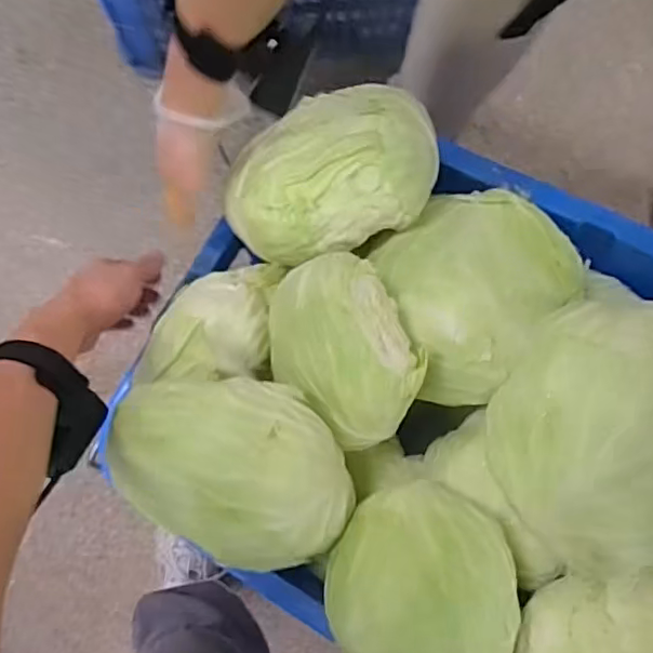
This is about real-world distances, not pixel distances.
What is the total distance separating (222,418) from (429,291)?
0.690ft

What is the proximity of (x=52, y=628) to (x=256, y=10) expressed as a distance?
0.924m

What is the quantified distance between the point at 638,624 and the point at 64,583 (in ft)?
2.823

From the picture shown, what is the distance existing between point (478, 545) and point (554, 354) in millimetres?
150

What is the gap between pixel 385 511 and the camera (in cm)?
46.4

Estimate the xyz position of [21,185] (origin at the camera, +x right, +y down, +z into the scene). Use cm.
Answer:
(-45.4, -20.0, 99.5)

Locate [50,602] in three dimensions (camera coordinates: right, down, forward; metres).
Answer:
(-0.432, 0.438, 0.936)

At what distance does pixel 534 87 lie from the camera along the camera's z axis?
1063 millimetres

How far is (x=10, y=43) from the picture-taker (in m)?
1.034

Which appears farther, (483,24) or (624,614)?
(483,24)

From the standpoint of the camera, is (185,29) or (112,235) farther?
(112,235)

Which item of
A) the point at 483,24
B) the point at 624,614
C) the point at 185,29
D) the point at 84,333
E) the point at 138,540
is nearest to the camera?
the point at 624,614

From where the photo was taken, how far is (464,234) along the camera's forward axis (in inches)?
21.41

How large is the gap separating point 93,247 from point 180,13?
2.027ft

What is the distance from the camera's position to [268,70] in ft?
1.613

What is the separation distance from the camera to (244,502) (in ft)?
1.487

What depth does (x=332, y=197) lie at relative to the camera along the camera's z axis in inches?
20.77

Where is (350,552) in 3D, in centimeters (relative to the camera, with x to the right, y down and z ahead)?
(2.1, 18.9, 48.1)

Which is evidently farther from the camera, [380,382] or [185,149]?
[185,149]

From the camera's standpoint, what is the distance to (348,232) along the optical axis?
0.542 m

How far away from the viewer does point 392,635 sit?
1.397 ft

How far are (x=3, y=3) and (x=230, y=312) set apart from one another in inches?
30.71

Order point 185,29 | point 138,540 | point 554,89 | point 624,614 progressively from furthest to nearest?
1. point 554,89
2. point 138,540
3. point 185,29
4. point 624,614
